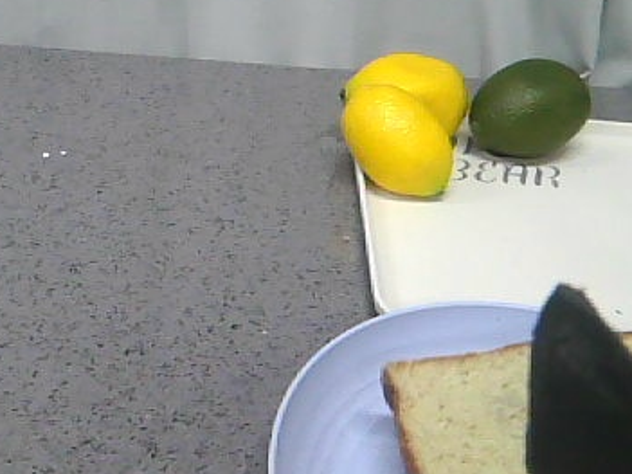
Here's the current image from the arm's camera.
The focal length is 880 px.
Check whether the spot at pixel (209, 375) lies at a greater depth than the spot at pixel (418, 184). Return a boolean.
False
Which one is closer to the lens, the spot at pixel (200, 348) or the spot at pixel (341, 137), in this image?
spot at pixel (200, 348)
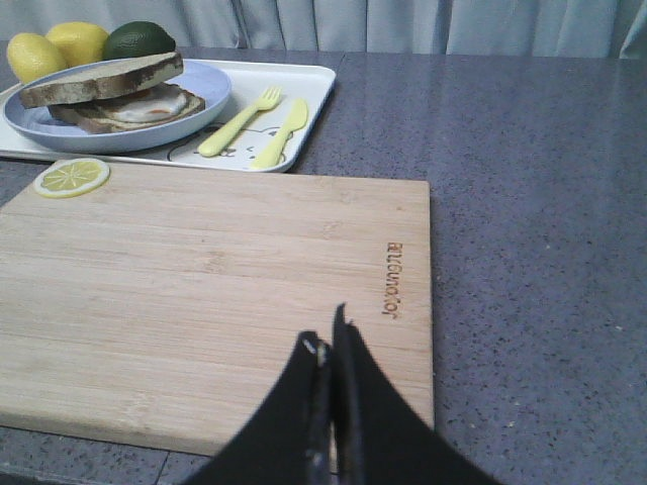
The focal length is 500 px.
Check whether the spot at pixel (638, 441) lies at a greater depth than the spot at pixel (357, 279). Return a boolean.
False
Which one is closer to the lens, the spot at pixel (322, 202) or the spot at pixel (254, 23), in this image?
spot at pixel (322, 202)
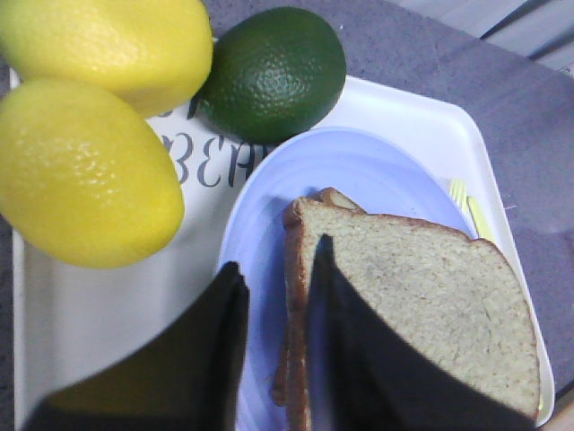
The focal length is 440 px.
Check whether the spot at pixel (39, 267) lies at a greater depth than the spot at pixel (214, 210). Return a boolean.
False
Which one is closer to the lens, the spot at pixel (236, 50) or the spot at pixel (44, 224), in this image?
spot at pixel (44, 224)
